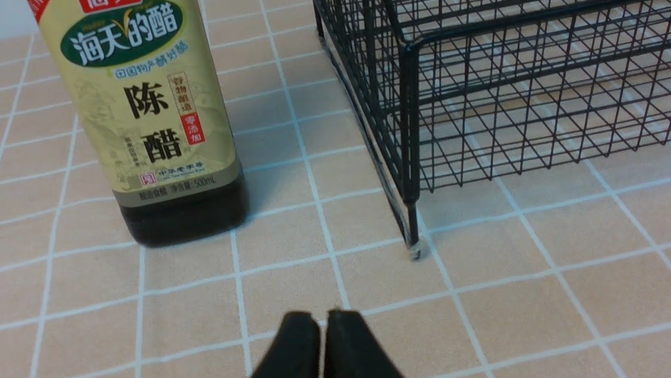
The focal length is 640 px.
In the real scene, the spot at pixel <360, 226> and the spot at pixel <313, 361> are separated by 243 mm, point to point.
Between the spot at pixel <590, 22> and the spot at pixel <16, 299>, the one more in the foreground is the spot at pixel <16, 299>.
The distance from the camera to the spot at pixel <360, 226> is 336 mm.
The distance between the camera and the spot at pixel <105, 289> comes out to 320 mm.
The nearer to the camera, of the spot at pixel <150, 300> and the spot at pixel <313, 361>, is the spot at pixel <313, 361>.
